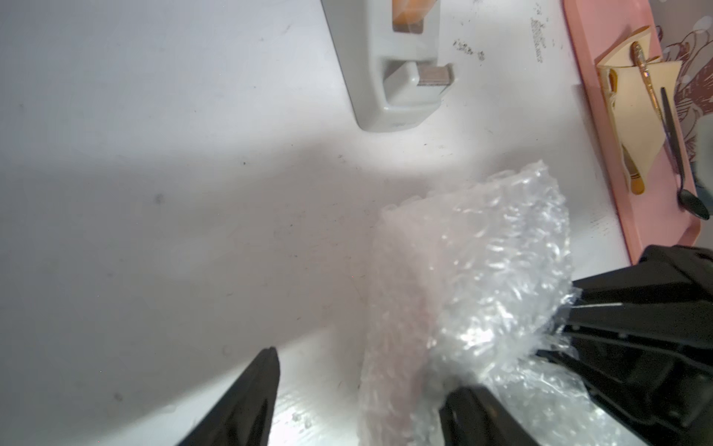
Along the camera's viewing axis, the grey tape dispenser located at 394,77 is 12.8 cm out.
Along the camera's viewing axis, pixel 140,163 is 10.4 cm out.
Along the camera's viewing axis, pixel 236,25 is 12.7 cm out.
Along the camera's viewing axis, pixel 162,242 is 10.5 cm out.
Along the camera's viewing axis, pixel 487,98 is 21.4 cm out.
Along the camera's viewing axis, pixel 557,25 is 28.8 cm out.
